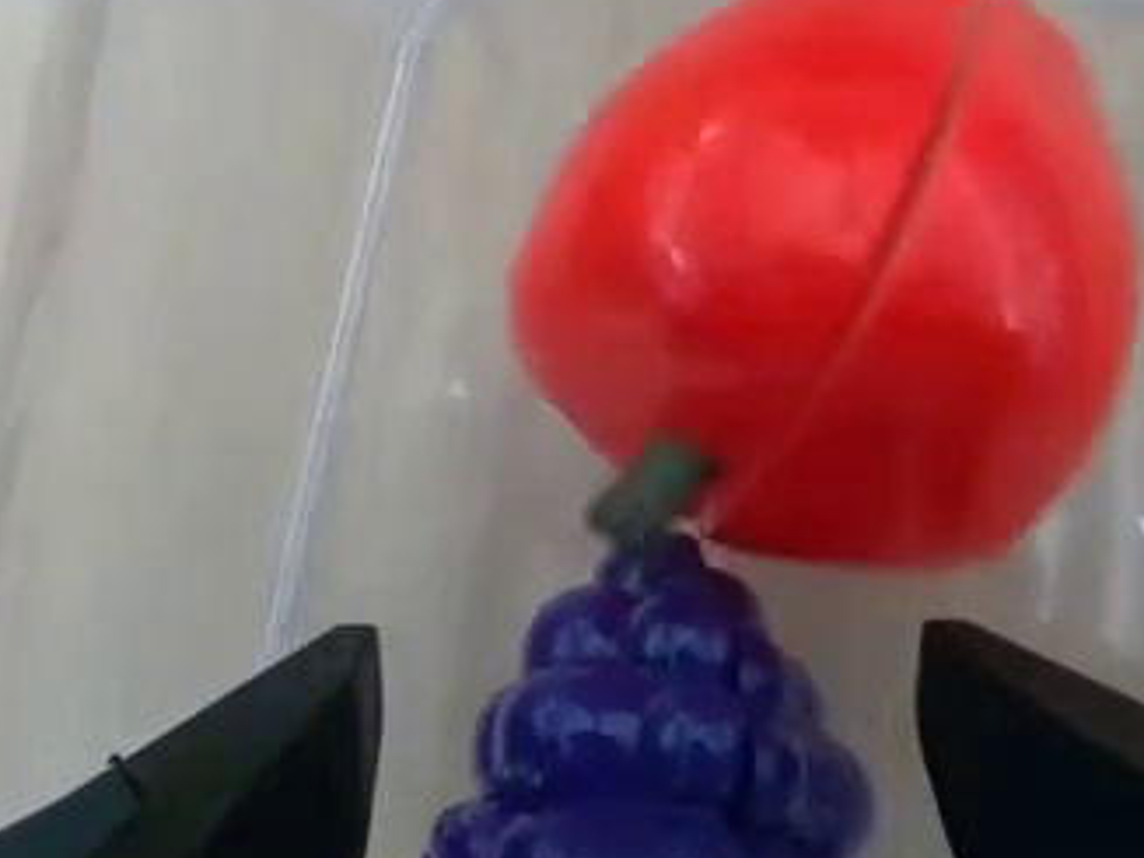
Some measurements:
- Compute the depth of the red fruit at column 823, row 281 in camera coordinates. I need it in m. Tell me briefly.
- The camera is separated from the red fruit at column 823, row 281 by 0.10 m.
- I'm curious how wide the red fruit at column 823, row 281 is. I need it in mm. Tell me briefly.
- To fit around the red fruit at column 823, row 281, the fingers should spread 55 mm.
